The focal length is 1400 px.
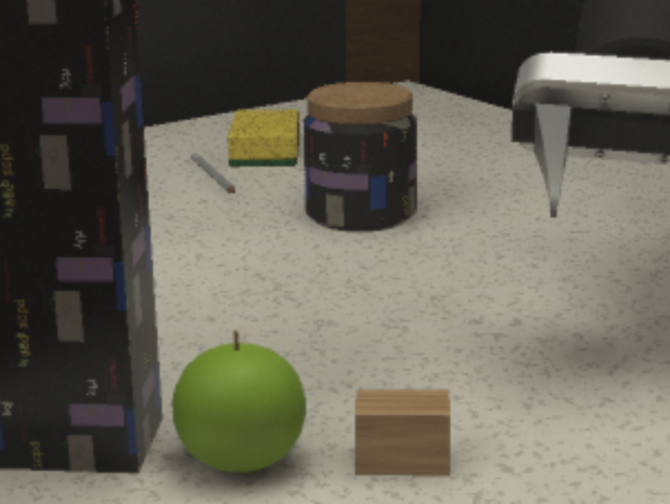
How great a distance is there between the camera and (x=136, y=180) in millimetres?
674

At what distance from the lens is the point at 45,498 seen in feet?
2.180

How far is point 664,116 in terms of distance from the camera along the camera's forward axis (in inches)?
28.97

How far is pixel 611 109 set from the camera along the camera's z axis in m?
0.742

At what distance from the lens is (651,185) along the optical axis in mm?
1130
